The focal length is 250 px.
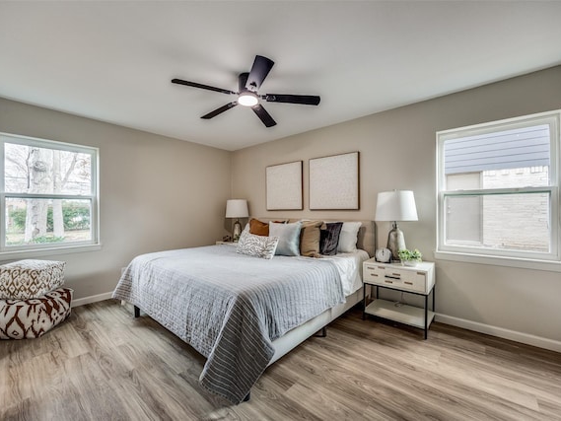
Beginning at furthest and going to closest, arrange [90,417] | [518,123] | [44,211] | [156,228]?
[156,228] → [44,211] → [518,123] → [90,417]

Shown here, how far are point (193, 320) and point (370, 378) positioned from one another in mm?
1362

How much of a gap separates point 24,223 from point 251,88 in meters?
3.06

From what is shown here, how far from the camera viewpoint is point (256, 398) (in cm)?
161

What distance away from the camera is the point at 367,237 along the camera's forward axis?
10.5 feet

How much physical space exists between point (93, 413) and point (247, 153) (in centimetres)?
399

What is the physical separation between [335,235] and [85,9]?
9.37 ft

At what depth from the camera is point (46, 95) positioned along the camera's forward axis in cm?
256

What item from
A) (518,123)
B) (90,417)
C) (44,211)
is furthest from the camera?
(44,211)

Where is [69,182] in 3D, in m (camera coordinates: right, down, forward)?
(-2.71, -0.35, 3.12)

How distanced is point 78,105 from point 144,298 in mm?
2322

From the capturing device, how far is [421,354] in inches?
84.6

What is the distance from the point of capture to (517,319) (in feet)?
7.74

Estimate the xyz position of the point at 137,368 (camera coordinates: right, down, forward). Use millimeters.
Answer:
(-1105, 1217, 1895)

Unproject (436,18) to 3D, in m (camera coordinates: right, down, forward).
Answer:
(0.99, -1.23, 1.62)

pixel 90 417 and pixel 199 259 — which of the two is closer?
pixel 90 417

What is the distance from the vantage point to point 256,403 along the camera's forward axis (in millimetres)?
1569

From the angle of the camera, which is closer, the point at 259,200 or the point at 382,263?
the point at 382,263

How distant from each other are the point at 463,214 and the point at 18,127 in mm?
4969

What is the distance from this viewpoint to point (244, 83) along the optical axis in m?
2.13

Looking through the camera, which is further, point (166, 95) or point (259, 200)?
point (259, 200)

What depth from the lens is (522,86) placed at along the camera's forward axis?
7.62 ft

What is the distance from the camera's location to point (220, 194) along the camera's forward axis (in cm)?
480
